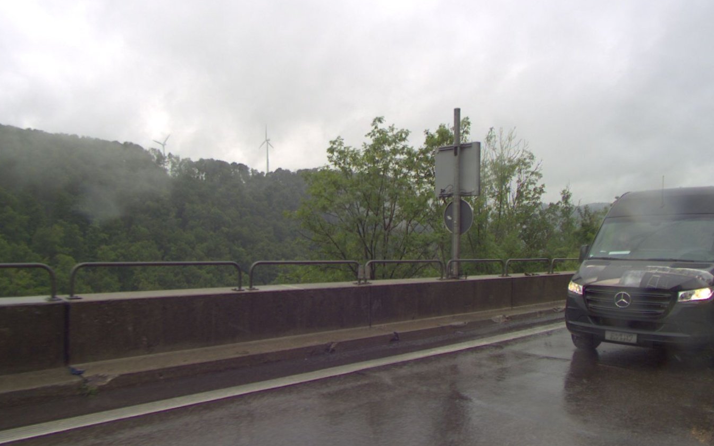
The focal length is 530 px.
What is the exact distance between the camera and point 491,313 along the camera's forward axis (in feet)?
37.1

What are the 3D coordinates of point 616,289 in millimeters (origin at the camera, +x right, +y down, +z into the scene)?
(4458, 1113, 9408)

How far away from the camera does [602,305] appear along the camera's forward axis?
25.3 ft

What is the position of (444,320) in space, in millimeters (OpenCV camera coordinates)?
(1650, 1793, 10135)

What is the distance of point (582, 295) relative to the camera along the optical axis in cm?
806

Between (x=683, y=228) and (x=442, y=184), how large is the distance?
4676mm

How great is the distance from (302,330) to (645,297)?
15.8 ft

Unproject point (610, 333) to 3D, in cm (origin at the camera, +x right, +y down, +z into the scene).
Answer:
(352, 149, 758)

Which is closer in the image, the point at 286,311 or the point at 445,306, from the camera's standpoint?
the point at 286,311

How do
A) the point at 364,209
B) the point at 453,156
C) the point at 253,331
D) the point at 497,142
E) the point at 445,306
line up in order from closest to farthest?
the point at 253,331
the point at 445,306
the point at 453,156
the point at 364,209
the point at 497,142

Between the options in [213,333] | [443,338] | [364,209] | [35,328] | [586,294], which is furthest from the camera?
[364,209]

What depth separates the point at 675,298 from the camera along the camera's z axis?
23.5 feet

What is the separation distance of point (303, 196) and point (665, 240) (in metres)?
12.0

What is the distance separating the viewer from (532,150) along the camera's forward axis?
36.8 metres

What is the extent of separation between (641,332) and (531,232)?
123 ft

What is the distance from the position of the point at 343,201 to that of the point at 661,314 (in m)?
11.0

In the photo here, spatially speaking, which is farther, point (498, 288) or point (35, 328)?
point (498, 288)

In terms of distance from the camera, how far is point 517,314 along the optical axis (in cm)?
1155

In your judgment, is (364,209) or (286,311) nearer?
(286,311)

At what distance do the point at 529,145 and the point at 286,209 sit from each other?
62.5 ft

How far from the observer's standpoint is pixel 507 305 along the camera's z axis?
1253cm

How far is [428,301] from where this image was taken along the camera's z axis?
10.4 metres

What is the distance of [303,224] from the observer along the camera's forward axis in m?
18.9
